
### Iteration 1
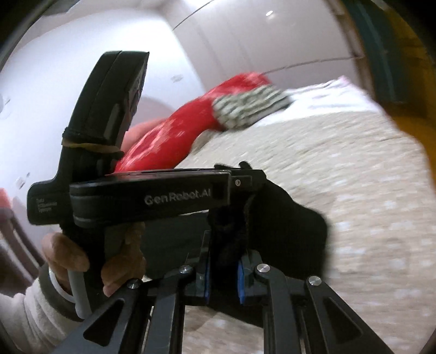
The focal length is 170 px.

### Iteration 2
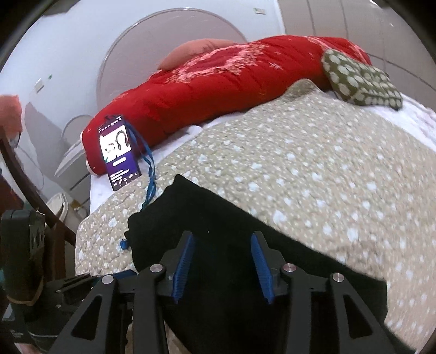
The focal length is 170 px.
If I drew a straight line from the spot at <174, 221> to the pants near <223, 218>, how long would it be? around 5.8 cm
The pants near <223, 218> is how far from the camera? around 17.8 cm
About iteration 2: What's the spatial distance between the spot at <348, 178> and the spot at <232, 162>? around 18.6 cm
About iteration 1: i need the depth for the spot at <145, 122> around 115.8 cm
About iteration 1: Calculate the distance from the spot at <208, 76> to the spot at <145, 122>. around 151.7 cm
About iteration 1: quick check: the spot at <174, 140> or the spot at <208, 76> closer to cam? the spot at <174, 140>
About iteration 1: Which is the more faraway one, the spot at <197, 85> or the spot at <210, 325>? the spot at <197, 85>
